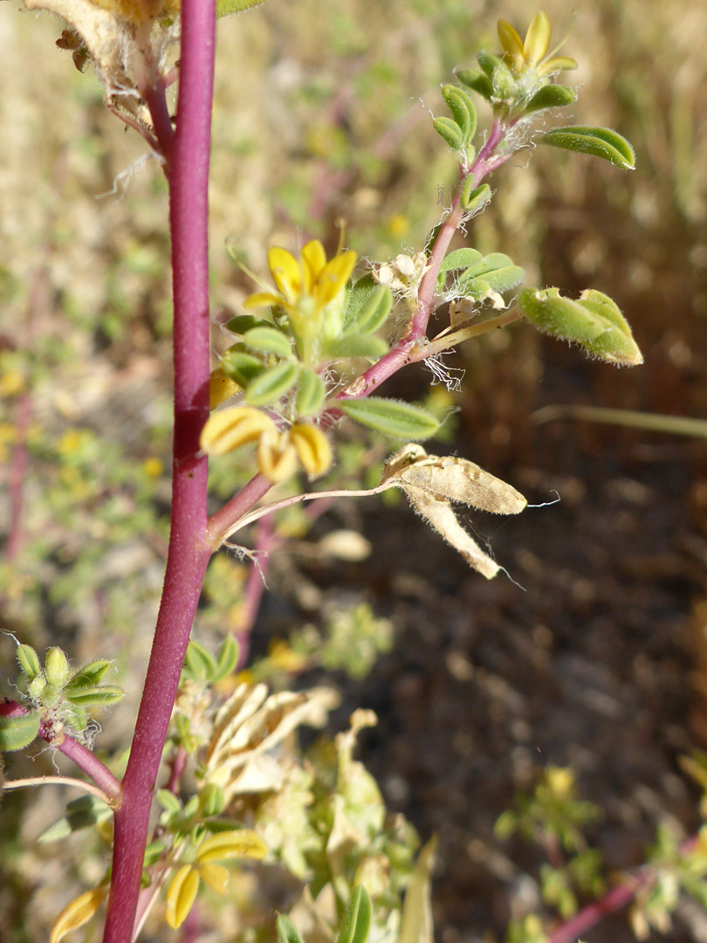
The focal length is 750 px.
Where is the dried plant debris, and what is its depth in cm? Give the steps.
Position in the image: (449, 490)
Edges: (396, 451), (499, 567)
Apparent size = sqrt((499 - 396)**2 + (567 - 451)**2) = 155 px
True size ~ 1.7 cm
Depth = focal length * true size / apparent size = 750 * 1.7 / 155 = 8.2 cm
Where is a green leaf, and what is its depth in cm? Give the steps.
Position in the image: (584, 322)
Edges: (520, 293), (642, 356)
Apparent size = sqrt((642 - 520)**2 + (356 - 293)**2) = 137 px
True size ~ 1.3 cm
Depth = focal length * true size / apparent size = 750 * 1.3 / 137 = 7.1 cm
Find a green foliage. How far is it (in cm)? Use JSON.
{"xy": [391, 416], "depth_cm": 7.2}
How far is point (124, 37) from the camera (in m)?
0.073
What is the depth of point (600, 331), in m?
0.069
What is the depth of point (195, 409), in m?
0.073
